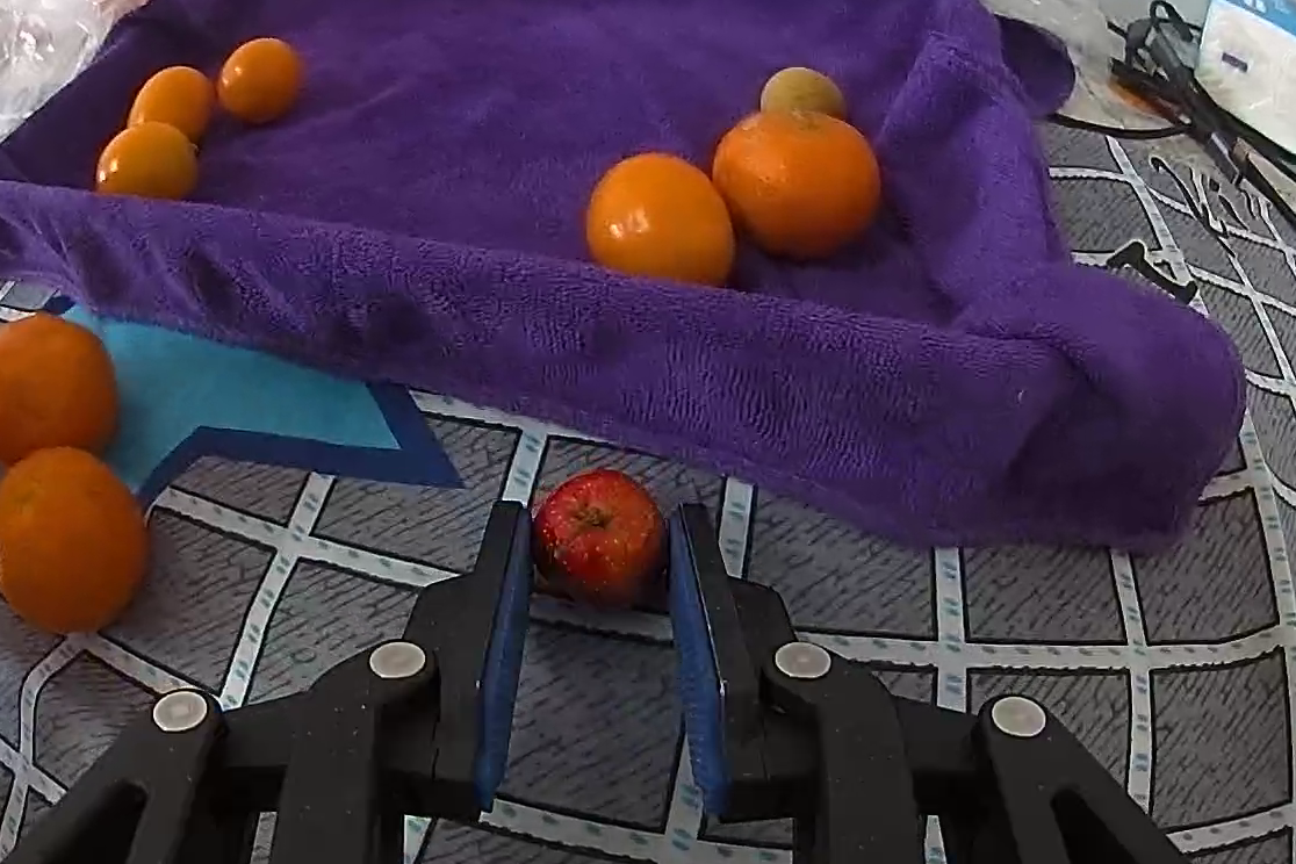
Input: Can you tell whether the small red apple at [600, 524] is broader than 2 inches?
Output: no
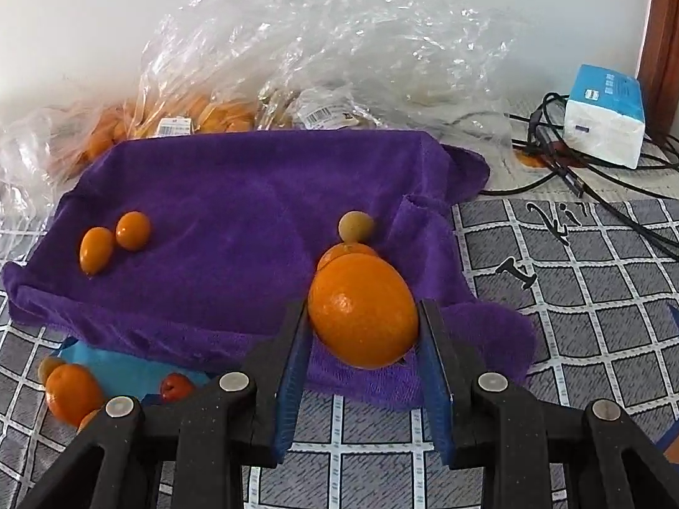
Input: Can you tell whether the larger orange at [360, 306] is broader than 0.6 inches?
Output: yes
